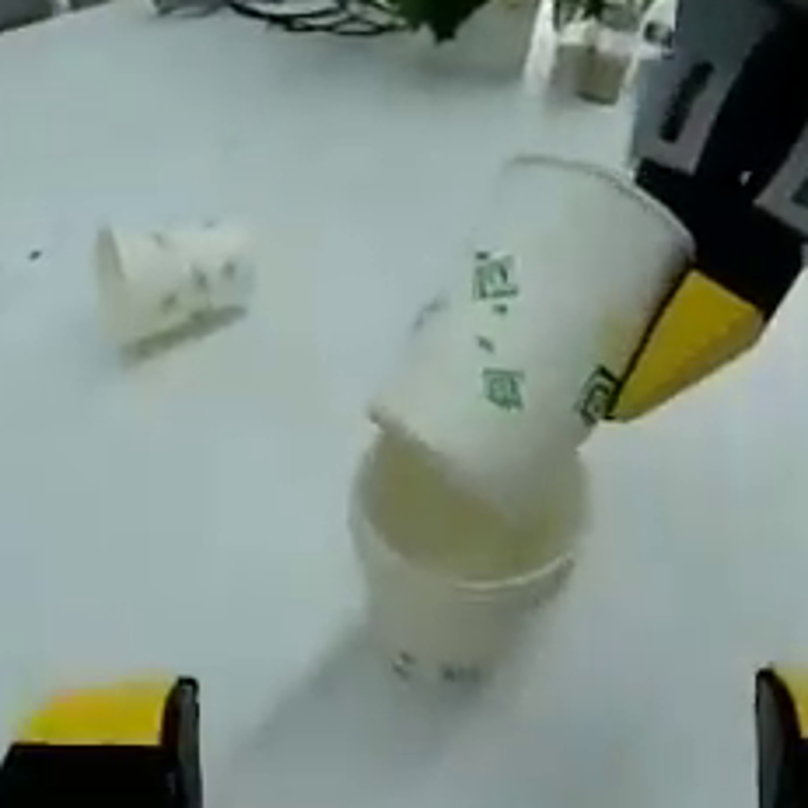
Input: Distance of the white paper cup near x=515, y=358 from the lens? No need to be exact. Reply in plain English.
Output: The white paper cup near x=515, y=358 is at a depth of 18 centimetres.
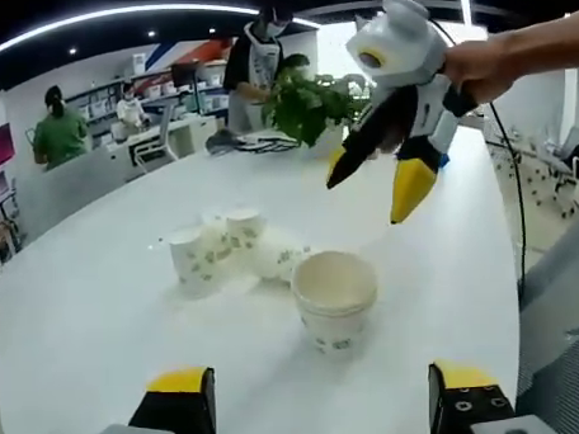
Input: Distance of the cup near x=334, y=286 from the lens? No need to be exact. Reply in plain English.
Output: The cup near x=334, y=286 is at a depth of 24 centimetres.
